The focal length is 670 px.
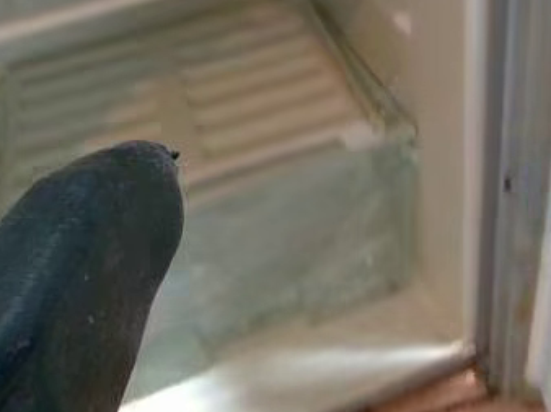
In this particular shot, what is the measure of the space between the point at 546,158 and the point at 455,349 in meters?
0.308

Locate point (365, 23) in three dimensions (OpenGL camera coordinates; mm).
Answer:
(80, 162, -577)

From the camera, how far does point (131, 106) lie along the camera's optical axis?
608 mm

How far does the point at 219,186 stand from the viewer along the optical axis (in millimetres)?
536

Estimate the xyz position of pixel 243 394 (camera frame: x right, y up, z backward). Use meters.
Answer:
(-0.028, -0.178, -0.664)

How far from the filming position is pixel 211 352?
0.680 metres

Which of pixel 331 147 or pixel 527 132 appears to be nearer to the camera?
pixel 527 132

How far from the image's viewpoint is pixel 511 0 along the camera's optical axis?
36.1 centimetres

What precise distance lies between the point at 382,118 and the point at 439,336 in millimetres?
245

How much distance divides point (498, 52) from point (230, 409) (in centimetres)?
42.6

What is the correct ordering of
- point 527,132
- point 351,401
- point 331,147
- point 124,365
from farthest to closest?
point 351,401, point 331,147, point 527,132, point 124,365

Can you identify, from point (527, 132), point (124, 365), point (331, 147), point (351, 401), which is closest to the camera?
point (124, 365)

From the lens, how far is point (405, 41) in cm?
50.7

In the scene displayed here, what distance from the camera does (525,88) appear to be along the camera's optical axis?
39.2 cm

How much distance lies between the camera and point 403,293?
703mm

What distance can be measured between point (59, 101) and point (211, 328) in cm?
25.3

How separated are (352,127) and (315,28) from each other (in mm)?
163

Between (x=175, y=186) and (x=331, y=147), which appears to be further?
(x=331, y=147)

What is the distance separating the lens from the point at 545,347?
0.495m

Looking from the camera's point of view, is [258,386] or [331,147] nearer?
[331,147]

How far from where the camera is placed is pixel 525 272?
0.493 m

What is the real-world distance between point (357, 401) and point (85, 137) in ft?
1.143

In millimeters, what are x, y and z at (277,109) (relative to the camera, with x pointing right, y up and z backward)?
(3, 82, -566)
